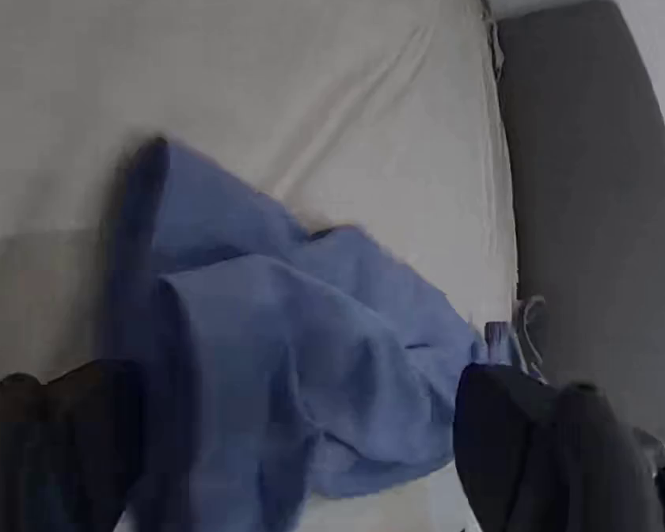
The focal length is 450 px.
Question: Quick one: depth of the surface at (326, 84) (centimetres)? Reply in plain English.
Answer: The distance between the lens and the surface at (326, 84) is 21.9 cm.

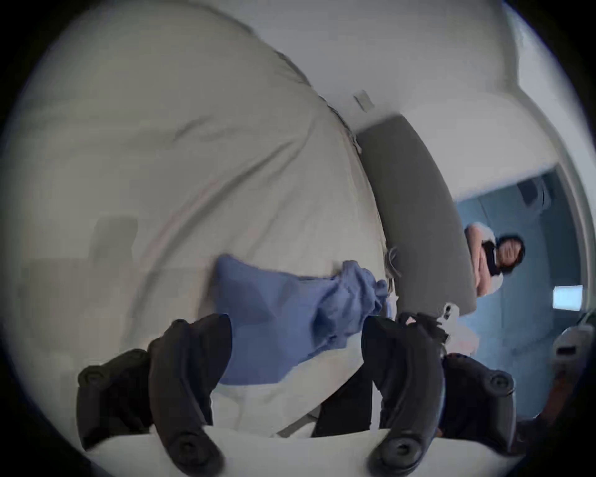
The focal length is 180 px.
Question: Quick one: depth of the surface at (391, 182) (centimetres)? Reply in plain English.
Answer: The distance between the lens and the surface at (391, 182) is 105.1 cm.

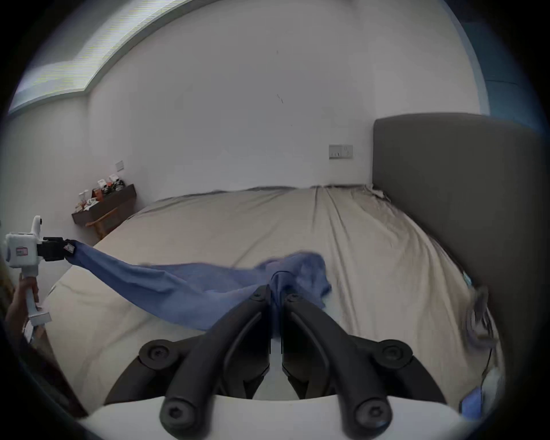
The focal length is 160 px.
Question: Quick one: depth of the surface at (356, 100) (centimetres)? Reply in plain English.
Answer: The distance between the lens and the surface at (356, 100) is 84.2 cm.

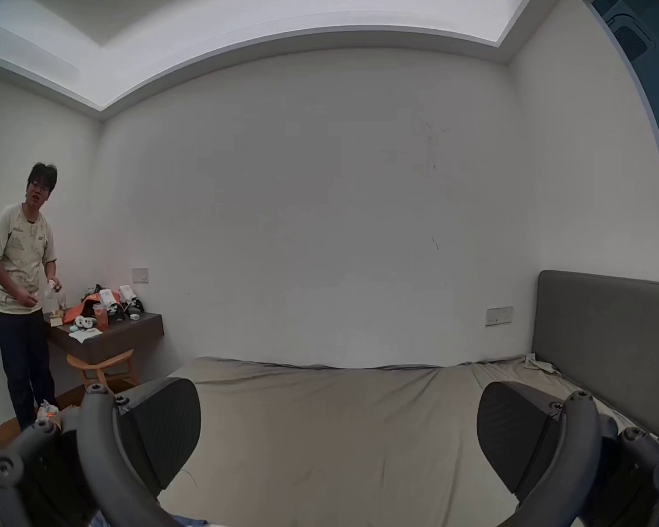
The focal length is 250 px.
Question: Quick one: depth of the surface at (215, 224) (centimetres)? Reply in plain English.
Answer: The distance between the lens and the surface at (215, 224) is 126.4 cm.

